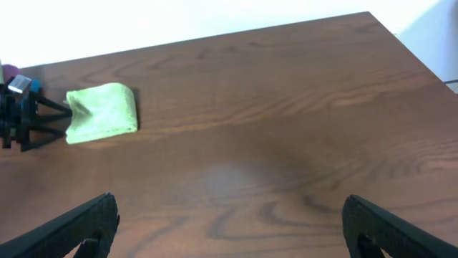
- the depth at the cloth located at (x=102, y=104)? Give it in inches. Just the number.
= 20.5
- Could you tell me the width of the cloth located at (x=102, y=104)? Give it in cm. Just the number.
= 14.0
